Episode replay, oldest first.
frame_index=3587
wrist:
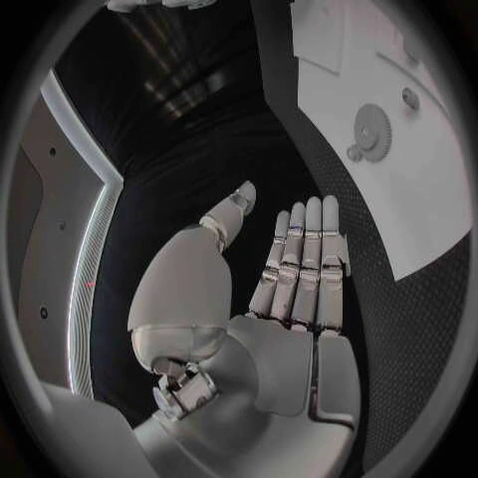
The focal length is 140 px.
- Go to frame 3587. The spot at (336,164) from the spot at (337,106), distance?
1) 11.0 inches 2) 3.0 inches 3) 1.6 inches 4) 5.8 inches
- 2
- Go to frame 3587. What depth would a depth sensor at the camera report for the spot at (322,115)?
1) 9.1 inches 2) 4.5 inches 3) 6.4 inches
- 3
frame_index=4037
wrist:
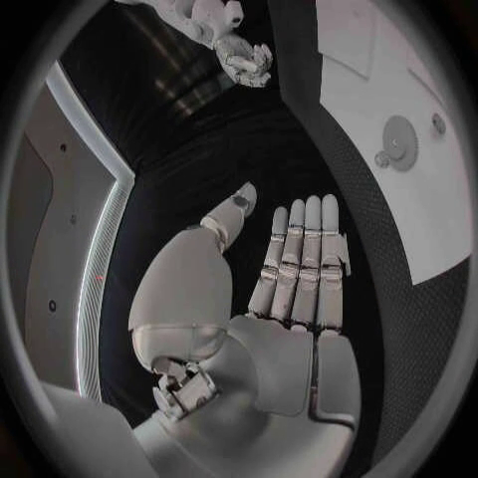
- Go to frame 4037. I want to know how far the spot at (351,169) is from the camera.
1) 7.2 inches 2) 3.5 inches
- 1
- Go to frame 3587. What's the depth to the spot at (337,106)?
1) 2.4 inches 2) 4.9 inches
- 2
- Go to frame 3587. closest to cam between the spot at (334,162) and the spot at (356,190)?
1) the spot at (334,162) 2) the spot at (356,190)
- 2
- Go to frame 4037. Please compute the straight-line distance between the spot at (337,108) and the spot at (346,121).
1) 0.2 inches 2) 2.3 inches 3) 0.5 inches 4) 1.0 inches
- 4
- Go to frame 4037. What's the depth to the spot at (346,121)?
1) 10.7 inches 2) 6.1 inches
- 2
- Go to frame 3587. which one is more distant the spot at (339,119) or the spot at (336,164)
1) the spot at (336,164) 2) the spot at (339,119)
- 1
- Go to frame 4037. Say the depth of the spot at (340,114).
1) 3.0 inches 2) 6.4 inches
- 2
